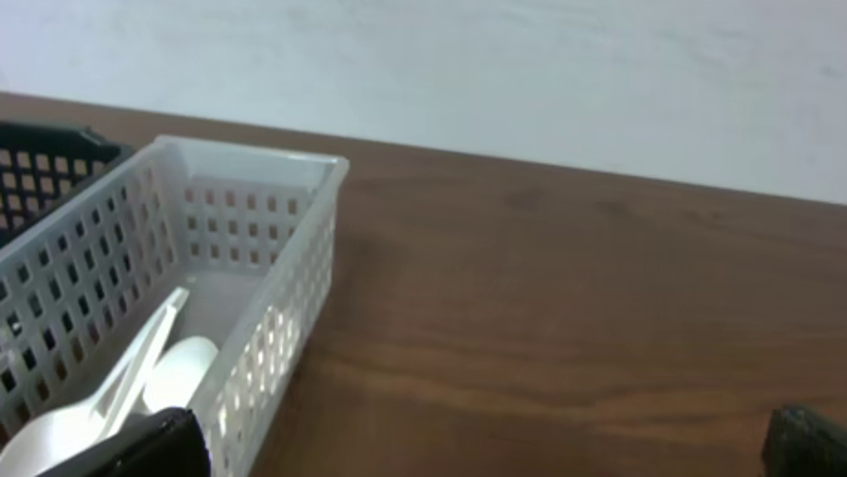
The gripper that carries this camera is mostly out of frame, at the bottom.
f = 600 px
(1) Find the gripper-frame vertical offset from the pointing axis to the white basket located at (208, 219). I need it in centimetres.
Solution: 7.7 down
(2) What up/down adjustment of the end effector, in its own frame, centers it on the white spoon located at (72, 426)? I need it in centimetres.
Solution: 11.9 down
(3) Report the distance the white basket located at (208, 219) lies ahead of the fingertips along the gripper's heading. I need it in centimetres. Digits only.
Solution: 28.0
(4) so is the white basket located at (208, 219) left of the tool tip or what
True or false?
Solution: true
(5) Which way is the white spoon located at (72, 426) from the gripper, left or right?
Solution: left
